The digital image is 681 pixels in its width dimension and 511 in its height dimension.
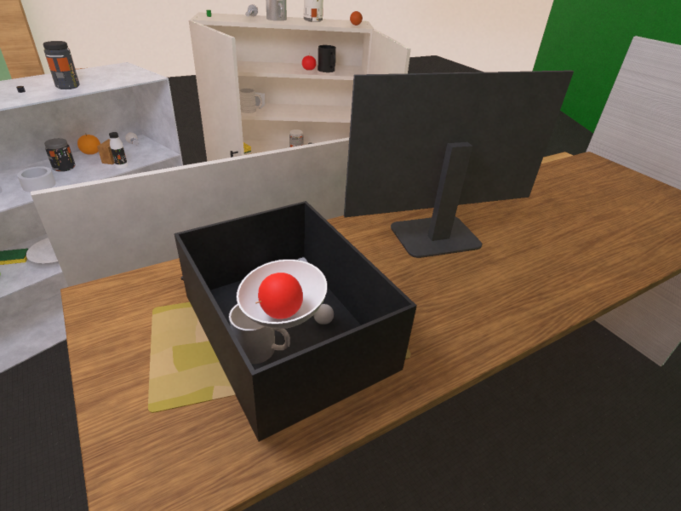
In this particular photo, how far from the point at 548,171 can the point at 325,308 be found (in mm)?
1167

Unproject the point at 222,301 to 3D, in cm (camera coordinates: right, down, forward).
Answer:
(-26.1, 10.3, 96.8)

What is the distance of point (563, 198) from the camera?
1.470 metres

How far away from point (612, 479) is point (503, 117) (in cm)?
120.7

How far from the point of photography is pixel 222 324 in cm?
69.9

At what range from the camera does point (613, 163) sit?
5.699 ft

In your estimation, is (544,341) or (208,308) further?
(544,341)

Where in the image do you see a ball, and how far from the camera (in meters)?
[324, 314], 0.904 meters

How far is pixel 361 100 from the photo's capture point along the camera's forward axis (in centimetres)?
93.2

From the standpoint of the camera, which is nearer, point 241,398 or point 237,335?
point 241,398

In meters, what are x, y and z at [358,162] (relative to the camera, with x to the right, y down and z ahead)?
(0.043, -0.217, 1.018)

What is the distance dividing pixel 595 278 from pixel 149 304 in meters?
1.084

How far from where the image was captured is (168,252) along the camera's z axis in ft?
4.326

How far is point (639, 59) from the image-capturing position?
5.173ft

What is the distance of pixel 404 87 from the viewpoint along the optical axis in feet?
3.092

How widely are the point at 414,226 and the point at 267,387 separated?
2.421 feet

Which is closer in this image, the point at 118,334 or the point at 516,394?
the point at 118,334

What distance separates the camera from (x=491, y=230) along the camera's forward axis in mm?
1279

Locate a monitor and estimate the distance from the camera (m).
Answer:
(447, 147), 1.059 m

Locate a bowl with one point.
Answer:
(306, 279)
